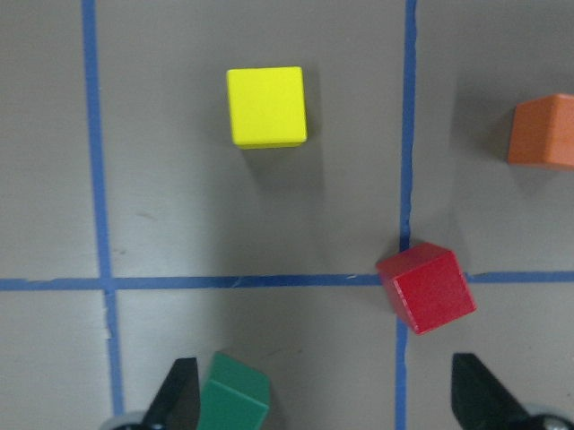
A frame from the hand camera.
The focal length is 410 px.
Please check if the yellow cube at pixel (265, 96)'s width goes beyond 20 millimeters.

yes

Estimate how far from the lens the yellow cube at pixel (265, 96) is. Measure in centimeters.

31.5

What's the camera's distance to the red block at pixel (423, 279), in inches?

13.0

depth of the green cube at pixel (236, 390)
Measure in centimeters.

35.4

